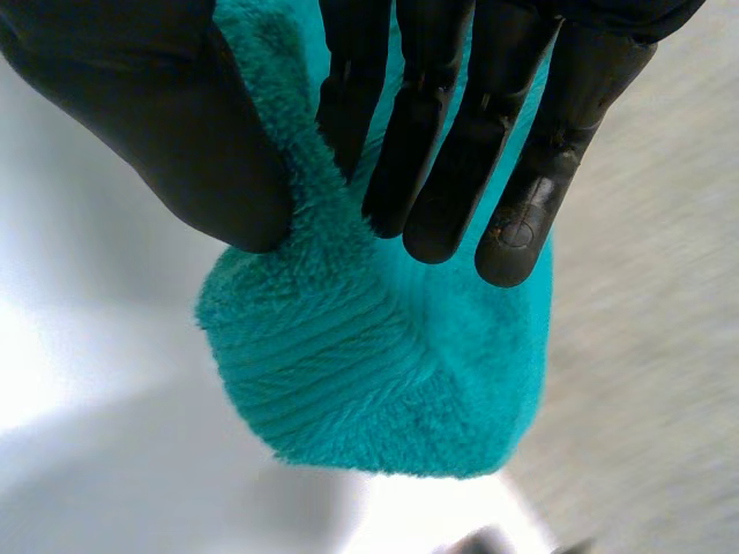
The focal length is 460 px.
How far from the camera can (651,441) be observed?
21.31 inches

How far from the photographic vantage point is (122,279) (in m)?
0.303

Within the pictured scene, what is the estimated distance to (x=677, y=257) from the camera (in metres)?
0.533

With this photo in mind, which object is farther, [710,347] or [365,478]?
[710,347]

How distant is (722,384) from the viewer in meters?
0.517

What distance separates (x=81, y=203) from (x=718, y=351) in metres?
0.655

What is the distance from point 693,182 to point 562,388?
0.289 metres

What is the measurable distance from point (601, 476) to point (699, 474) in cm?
10.4

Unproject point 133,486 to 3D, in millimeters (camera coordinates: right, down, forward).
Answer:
(-111, 102, 216)

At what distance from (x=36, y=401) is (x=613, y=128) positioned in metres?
0.622

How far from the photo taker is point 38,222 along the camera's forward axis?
0.278 meters

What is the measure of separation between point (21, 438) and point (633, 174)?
24.48 inches

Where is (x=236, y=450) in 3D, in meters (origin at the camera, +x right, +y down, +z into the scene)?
(-0.081, 0.111, 0.282)

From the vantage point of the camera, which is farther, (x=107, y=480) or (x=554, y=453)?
(x=554, y=453)

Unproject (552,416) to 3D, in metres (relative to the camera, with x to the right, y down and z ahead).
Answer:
(0.239, 0.183, 0.579)

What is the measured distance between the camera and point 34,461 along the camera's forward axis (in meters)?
0.190

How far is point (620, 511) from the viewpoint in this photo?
552 mm

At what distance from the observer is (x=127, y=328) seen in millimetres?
278

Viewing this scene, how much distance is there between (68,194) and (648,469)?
66.1 cm

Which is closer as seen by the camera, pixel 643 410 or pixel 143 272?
pixel 143 272

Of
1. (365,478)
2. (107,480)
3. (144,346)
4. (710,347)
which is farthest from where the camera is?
(710,347)

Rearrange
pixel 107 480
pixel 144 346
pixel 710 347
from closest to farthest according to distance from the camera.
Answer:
pixel 107 480 < pixel 144 346 < pixel 710 347

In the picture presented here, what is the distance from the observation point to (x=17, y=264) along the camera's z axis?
24.7cm
